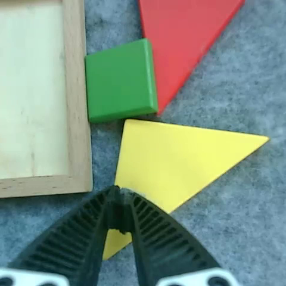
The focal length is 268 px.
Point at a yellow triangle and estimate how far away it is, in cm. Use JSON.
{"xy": [178, 161], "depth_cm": 12.5}
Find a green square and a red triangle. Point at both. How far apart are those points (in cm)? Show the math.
Green square: pixel (120, 79), depth ~ 13.2 cm
Red triangle: pixel (181, 32), depth ~ 13.5 cm
Difference in the image plane ~ 3.9 cm
Depth difference = 13.5 - 13.2 = 0.3 cm
Distance = sqrt(difference in the image plane**2 + depth difference**2) = sqrt(3.9**2 + 0.3**2) = 3.9 cm
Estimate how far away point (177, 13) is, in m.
0.136
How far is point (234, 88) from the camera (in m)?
0.136
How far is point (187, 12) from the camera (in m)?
0.136
